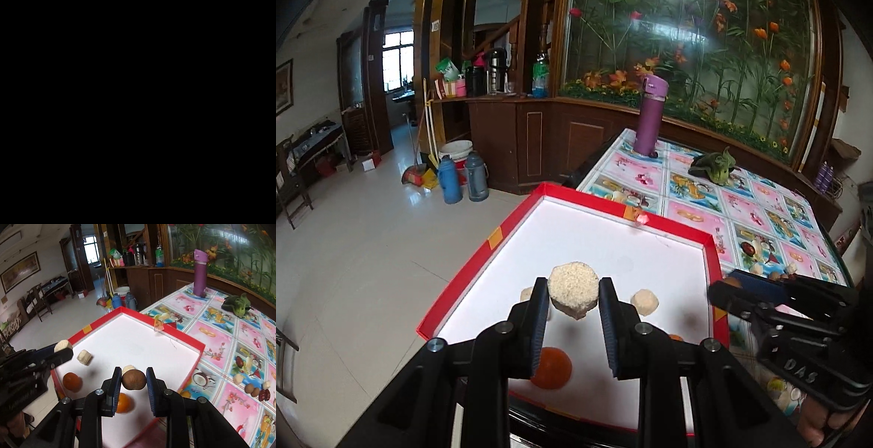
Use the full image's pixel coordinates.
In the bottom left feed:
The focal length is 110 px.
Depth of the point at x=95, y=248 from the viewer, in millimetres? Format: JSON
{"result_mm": 3830}

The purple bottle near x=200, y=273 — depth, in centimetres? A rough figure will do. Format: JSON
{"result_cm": 39}

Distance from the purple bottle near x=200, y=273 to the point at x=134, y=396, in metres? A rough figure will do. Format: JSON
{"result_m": 0.52}

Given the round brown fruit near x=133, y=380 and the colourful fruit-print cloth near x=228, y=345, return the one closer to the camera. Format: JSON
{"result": "round brown fruit"}

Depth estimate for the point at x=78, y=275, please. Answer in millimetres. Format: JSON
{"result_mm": 2969}

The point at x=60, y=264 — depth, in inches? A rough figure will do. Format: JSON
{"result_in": 123}

